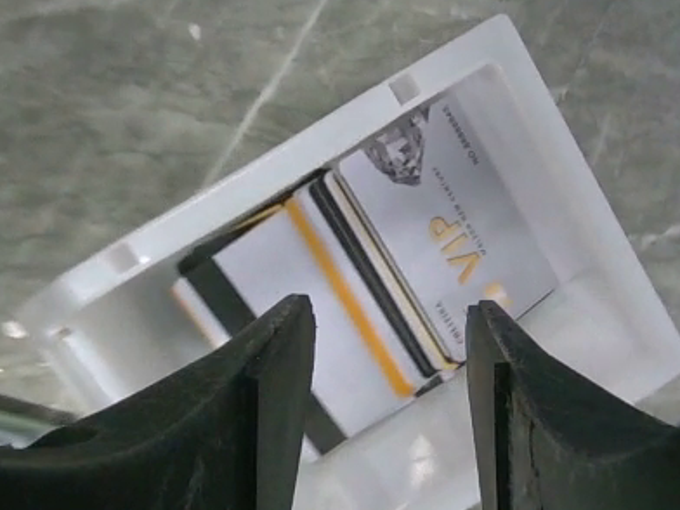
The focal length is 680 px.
Between the spot at 524,337 and the spot at 361,379, the one that lies farther from the camera is the spot at 361,379.
The camera sees the spot at 198,63 at a depth of 25.7 cm.
Weighing the spot at 642,73 against the spot at 583,179 for camera distance, the nearer is the spot at 583,179.
The camera's distance to the spot at 134,136 comes out to 26.2 cm.
Seen from the camera, the spot at 309,444 lies at a depth of 26.4 cm.
A string stretched from the spot at 524,337 to the spot at 583,179 would measure 9.1 cm.
A string stretched from the spot at 642,73 to the spot at 309,444 would measure 19.6 cm.
